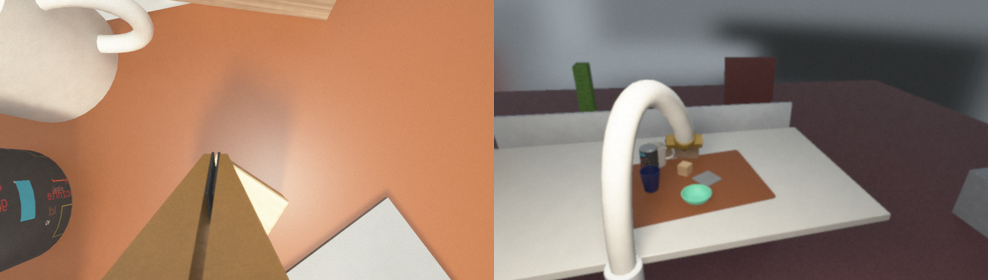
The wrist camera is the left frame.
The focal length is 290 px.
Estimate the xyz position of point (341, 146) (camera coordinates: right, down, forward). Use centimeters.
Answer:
(5.7, 0.4, 17.9)

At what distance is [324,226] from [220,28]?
138 mm

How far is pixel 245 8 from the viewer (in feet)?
0.611

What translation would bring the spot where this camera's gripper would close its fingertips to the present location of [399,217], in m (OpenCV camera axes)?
(0.098, 0.037, 0.083)

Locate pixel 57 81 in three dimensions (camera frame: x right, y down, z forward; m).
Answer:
(-0.093, -0.029, 0.144)

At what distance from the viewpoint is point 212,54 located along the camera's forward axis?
0.186 meters

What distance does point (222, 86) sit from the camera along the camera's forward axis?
0.184m

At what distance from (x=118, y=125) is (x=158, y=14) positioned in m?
0.076

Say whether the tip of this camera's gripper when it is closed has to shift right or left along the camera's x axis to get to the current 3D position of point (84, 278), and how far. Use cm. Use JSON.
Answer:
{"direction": "left", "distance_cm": 8.9}

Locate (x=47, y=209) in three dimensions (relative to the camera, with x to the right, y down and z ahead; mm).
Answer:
(-105, 37, 155)

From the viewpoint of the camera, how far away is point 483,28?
18.3 cm

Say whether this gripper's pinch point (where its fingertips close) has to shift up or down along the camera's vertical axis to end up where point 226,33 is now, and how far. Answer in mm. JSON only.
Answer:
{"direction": "up", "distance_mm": 76}

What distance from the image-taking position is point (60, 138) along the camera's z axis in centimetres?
18.4

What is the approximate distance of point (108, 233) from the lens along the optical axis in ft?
0.585

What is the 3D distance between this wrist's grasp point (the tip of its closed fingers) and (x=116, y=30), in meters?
0.149

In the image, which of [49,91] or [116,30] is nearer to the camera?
[49,91]

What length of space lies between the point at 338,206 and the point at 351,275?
3.9 centimetres

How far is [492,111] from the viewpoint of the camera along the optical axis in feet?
0.586

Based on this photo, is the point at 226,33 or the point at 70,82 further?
the point at 226,33

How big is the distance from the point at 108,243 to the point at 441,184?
0.667 ft

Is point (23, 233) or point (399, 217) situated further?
point (399, 217)

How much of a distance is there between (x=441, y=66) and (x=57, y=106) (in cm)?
22.7

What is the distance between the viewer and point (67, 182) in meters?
0.176

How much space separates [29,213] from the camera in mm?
142

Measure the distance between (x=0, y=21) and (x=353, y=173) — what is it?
7.09 inches
